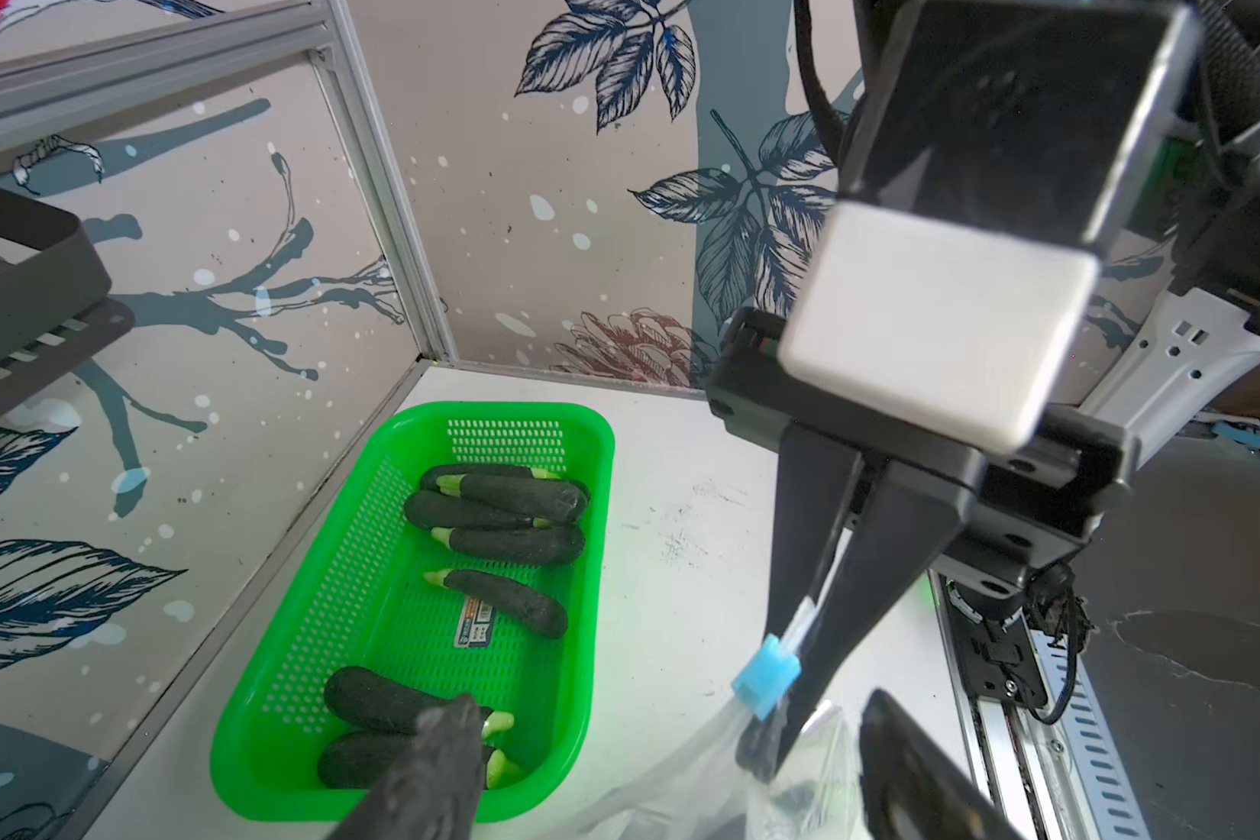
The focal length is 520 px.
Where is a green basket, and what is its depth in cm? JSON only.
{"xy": [363, 614], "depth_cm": 49.8}
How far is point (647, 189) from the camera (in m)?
0.610
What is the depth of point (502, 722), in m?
0.438
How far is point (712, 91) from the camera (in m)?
0.523
